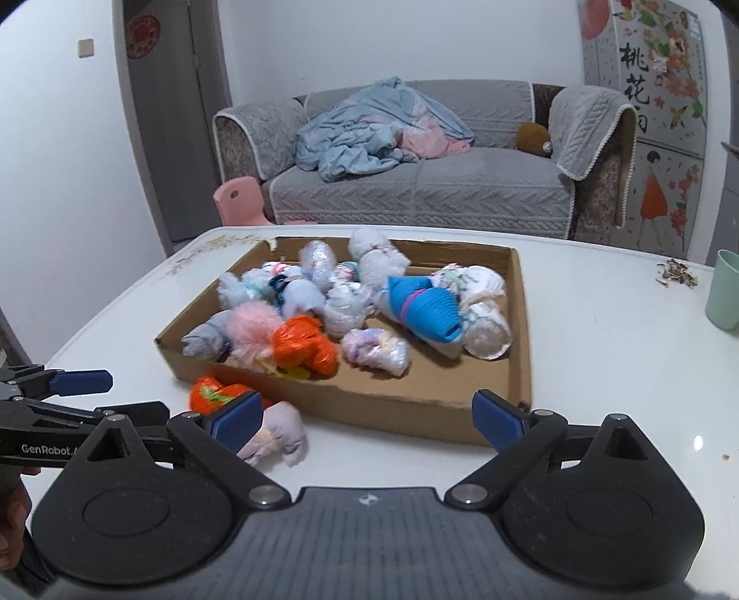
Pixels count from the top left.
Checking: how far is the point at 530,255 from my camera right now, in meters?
It's about 0.435 meters away.
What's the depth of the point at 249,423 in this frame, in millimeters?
It's about 107 millimeters away.
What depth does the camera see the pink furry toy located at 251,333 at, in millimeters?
The pink furry toy located at 251,333 sits about 279 millimeters away.
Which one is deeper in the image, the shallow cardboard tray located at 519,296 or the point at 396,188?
I think the point at 396,188.
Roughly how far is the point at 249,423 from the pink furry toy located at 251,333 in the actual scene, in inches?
roughly 7.2 inches
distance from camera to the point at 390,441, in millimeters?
I'd estimate 237 millimeters.
